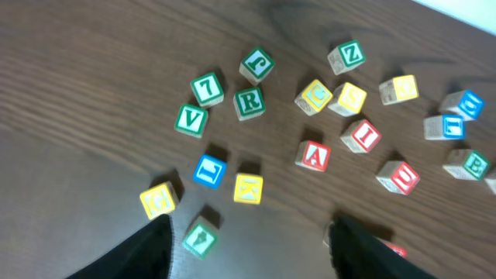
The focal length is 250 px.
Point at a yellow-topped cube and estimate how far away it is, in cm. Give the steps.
Location: (346, 105)
Endpoints: (340, 114), (354, 86)
Apparent size = √((354 - 340)² + (114 - 86)²) = 31 px
Physical size ≈ 3.9 cm
Distance = focal length · physical size / apparent size = 250 · 3.9 / 31 = 31.5 cm
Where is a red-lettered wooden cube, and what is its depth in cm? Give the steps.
Location: (398, 177)
Endpoints: (387, 189), (410, 166)
Apparent size = √((410 - 387)² + (189 - 166)²) = 33 px
Physical size ≈ 4.0 cm
Distance = focal length · physical size / apparent size = 250 · 4.0 / 33 = 30.3 cm
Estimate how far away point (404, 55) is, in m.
0.354
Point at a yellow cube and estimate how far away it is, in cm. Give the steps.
Location: (249, 186)
Endpoints: (246, 202), (250, 174)
Apparent size = √((250 - 246)² + (202 - 174)²) = 28 px
Physical size ≈ 3.1 cm
Distance = focal length · physical size / apparent size = 250 · 3.1 / 28 = 27.7 cm
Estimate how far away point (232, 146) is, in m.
0.314
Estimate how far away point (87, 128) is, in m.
0.294
